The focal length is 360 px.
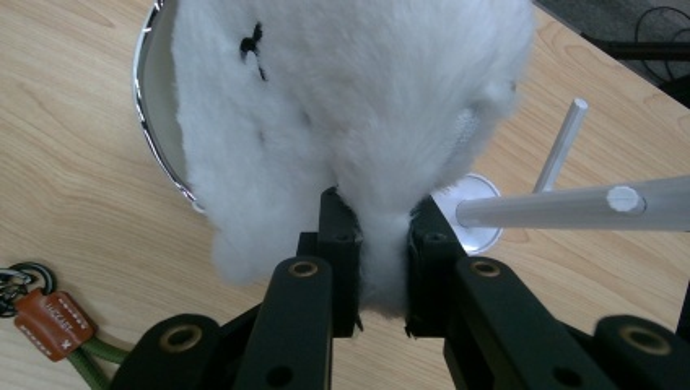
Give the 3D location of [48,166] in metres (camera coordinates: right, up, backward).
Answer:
(-0.173, 0.016, -0.204)

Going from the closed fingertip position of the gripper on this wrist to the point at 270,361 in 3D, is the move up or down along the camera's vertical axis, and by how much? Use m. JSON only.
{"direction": "down", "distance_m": 0.017}

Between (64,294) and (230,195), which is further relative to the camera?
(64,294)

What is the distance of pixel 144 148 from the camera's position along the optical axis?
0.714 feet

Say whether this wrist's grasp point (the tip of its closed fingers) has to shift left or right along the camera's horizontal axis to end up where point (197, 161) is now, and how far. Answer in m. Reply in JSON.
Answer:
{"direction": "left", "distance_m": 0.067}

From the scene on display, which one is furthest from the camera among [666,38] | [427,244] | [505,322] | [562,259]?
[666,38]

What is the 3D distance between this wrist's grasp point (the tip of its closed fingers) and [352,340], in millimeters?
156

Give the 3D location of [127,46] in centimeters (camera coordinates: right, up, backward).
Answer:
(-13.6, 9.3, -22.0)

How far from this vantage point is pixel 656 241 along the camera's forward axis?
0.310 meters

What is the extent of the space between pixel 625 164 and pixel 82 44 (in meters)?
0.422

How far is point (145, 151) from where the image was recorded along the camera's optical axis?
0.217 meters

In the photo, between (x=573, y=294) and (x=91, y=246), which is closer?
(x=91, y=246)

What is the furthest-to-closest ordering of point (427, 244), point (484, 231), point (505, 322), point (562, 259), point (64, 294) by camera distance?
point (562, 259) > point (484, 231) > point (64, 294) > point (427, 244) > point (505, 322)

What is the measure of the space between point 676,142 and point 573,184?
124mm

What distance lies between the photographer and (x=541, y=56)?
29.4 cm

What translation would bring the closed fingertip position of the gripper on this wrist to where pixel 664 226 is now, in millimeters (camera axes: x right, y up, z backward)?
(108, -5, -16)

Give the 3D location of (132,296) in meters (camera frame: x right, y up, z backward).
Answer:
(-0.126, -0.061, -0.209)

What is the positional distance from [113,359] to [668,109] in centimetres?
47.9

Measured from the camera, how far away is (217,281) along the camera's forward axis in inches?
8.71

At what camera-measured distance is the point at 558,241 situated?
0.935ft

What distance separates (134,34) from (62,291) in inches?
6.29

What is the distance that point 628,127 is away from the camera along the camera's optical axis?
1.020ft

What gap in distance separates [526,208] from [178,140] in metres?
0.173

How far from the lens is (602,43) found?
3.607ft

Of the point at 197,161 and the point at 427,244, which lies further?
the point at 197,161

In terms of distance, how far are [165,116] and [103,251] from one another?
4.52 inches

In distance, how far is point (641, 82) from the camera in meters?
0.319
